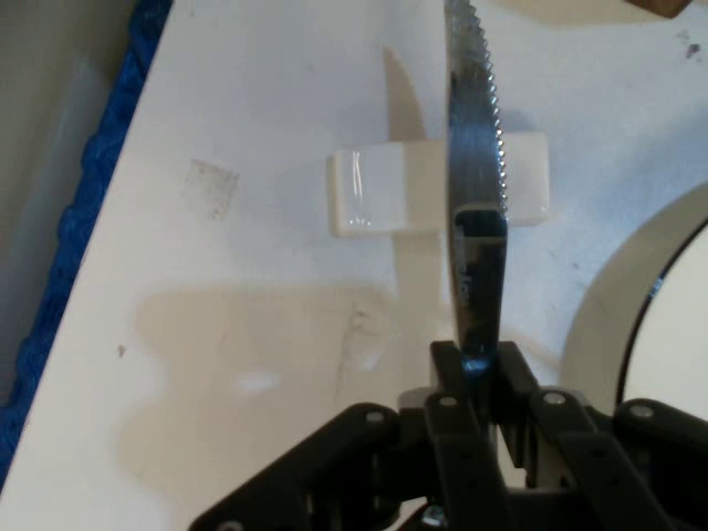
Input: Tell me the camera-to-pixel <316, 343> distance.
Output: ~0.249 m
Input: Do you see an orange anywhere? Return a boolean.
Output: false
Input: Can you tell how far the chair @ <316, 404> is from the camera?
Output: not in frame
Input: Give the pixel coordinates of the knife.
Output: <474, 166>
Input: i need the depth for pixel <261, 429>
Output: ~0.249 m
